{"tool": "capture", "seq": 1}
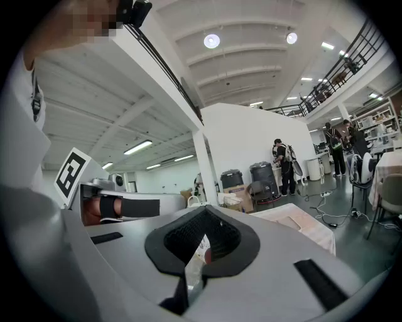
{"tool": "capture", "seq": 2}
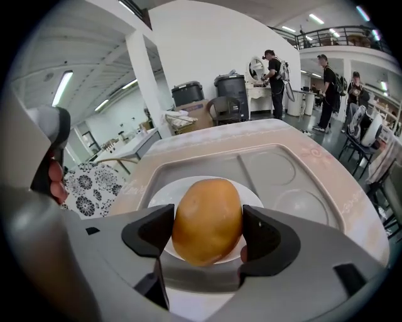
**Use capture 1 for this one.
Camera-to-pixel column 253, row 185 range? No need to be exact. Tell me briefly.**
The depth is 2.0 metres.

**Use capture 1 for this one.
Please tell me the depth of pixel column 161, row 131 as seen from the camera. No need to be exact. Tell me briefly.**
That's 2.5 metres.

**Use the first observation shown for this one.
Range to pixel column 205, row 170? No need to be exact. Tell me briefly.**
Close to 2.3 metres.

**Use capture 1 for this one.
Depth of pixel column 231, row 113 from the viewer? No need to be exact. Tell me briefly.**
The camera is 3.1 metres from pixel column 231, row 113.

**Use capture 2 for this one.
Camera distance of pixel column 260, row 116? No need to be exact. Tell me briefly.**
Around 2.1 metres.

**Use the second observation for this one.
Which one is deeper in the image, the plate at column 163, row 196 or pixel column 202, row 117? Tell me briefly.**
It's pixel column 202, row 117.

